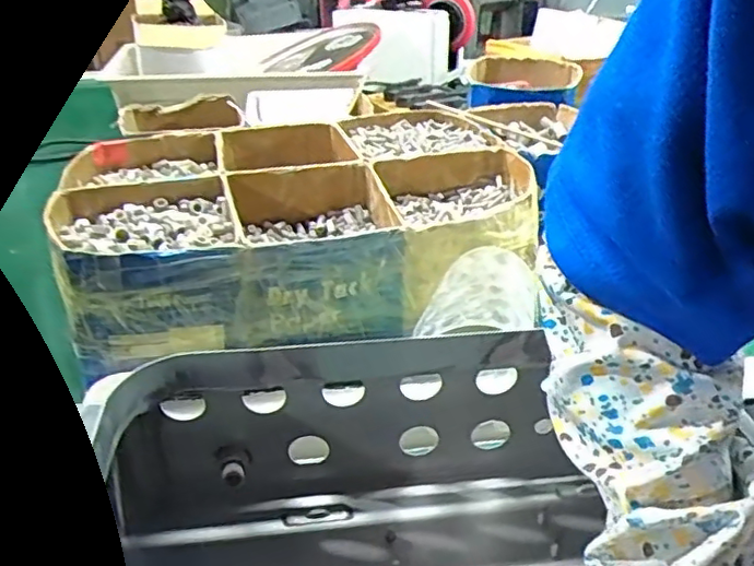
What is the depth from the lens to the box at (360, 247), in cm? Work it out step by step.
Edges: (52, 269), (538, 194)
Physical size across the view ≈ 43.9 cm
Size in pixels = sqrt((538 - 52)^2 + (269 - 194)^2) = 492 px
Focal length ≈ 670 px
Depth = focal length * physical size / size in pixels = 670 * 43.9 / 492 = 59.8 cm
